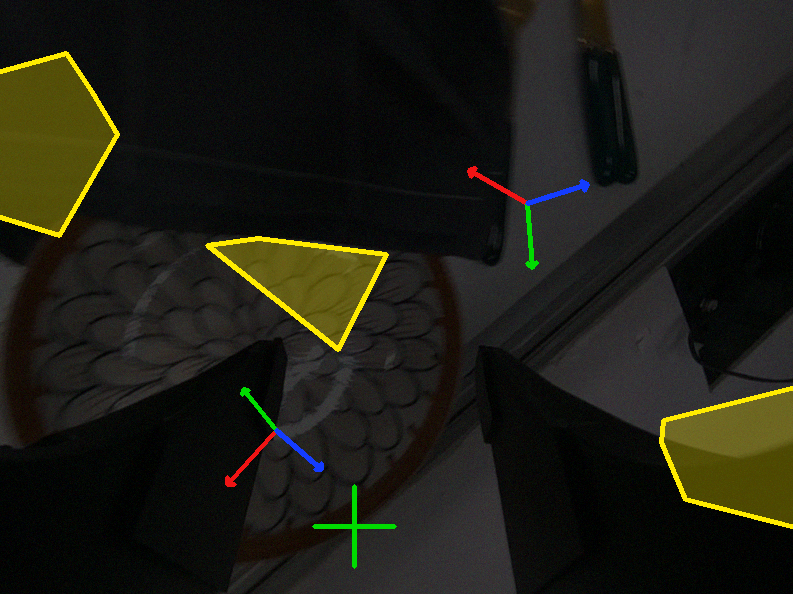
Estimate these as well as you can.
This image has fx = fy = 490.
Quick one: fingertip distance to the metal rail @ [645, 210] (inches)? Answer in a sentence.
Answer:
The fingertips are 10.7 inches from the metal rail @ [645, 210].
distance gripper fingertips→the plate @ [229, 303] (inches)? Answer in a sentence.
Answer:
It measures 5.0 inches.
